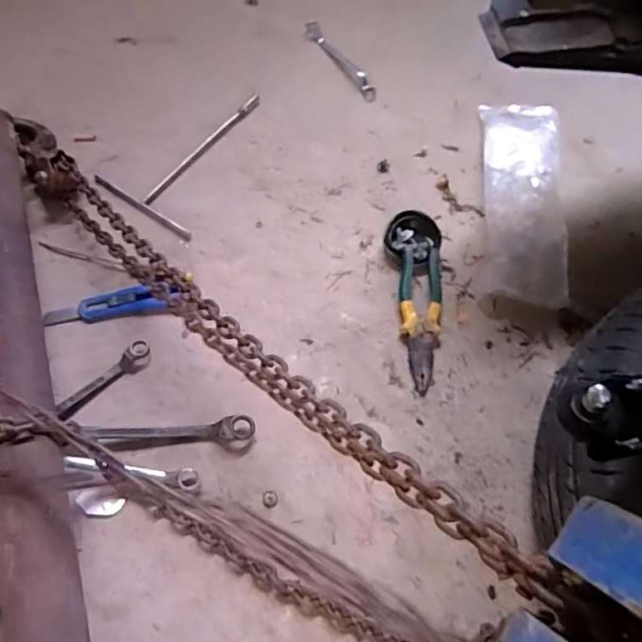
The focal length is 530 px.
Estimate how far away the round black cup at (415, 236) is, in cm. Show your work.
Edges: (382, 241), (442, 241)
Actual size across the line of sight ≈ 8.4 cm
Apparent size = 442 − 382 = 60 px
Distance = focal length × actual size / apparent size = 530 × 8.4 / 60 = 74.2 cm
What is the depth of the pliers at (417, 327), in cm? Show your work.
Edges: (420, 243), (420, 396)
Actual size across the line of sight ≈ 19.9 cm
Apparent size = 396 − 243 = 153 px
Distance = focal length × actual size / apparent size = 530 × 19.9 / 153 = 68.9 cm
